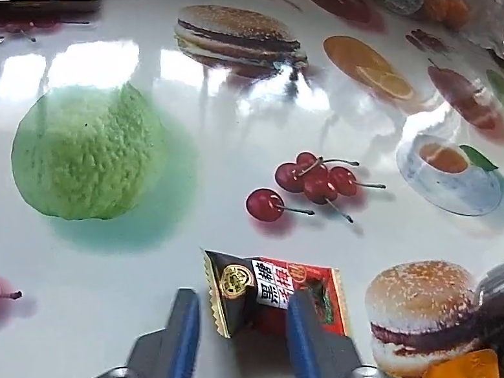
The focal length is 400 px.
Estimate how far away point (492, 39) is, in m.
0.36
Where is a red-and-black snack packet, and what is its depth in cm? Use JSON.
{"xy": [251, 290], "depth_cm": 13.6}
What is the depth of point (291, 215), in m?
0.19
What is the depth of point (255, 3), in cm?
28.8
